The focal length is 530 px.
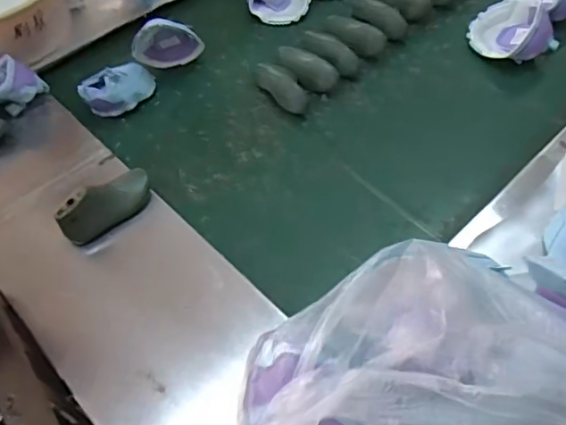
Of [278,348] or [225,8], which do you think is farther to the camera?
[225,8]

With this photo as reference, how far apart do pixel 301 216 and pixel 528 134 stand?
38.1cm

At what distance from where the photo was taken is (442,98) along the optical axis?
0.900 metres

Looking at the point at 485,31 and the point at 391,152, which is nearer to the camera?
the point at 391,152

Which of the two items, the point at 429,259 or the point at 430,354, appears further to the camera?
the point at 429,259

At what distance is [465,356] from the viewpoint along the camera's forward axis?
38.2cm

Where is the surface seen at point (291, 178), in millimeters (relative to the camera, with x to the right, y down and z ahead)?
(14, -54, 843)

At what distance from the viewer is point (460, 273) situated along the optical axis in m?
0.457

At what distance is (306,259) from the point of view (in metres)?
0.773

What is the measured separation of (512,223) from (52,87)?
0.812m

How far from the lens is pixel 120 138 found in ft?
3.042

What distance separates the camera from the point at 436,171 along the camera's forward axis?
814 millimetres

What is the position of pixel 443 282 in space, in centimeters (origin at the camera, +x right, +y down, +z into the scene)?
(13.4, 5.8, 44.0)

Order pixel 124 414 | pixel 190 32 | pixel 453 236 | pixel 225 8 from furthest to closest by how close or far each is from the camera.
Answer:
1. pixel 225 8
2. pixel 190 32
3. pixel 453 236
4. pixel 124 414

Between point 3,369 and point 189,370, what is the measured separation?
0.667ft

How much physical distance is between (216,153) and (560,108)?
1.852ft

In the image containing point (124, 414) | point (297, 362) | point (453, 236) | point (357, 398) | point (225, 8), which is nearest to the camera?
point (357, 398)

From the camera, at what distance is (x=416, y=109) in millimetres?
891

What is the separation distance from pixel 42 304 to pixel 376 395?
1.929 feet

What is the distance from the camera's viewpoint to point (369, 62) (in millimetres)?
979

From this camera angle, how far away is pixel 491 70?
3.131 feet

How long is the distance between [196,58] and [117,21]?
0.230m

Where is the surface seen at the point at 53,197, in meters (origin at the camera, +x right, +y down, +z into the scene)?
(-0.346, -0.022, 0.820)
